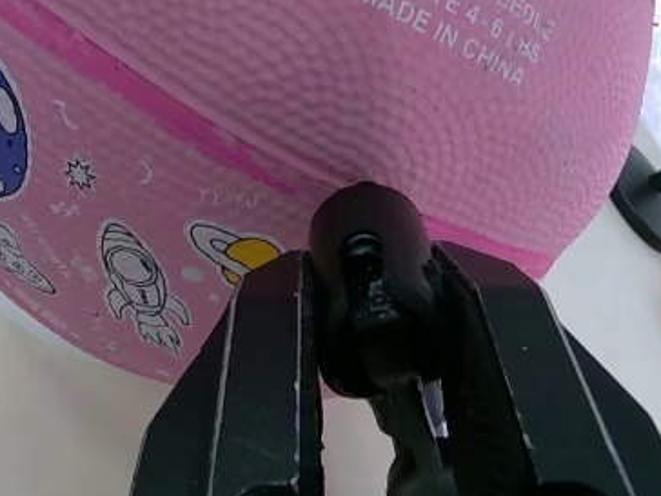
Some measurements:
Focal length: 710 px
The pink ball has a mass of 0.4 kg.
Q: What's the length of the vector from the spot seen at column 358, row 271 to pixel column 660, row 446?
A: A straight line from the spot seen at column 358, row 271 to pixel column 660, row 446 would be 38 mm long.
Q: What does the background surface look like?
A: Plain and pale, off-white
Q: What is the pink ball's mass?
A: 0.4 kg
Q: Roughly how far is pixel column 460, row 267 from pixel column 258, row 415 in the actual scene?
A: The distance separating pixel column 460, row 267 and pixel column 258, row 415 is roughly 33 mm.
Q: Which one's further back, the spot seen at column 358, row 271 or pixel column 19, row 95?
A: Between the spot seen at column 358, row 271 and pixel column 19, row 95, the greater distance from the camera belongs to pixel column 19, row 95.
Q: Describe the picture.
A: A black gripper holds a dark rounded piece against a pink textured ball decorated with space-themed drawings and printed text.
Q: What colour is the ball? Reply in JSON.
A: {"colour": "pink"}
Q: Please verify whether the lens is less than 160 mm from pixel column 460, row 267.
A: yes
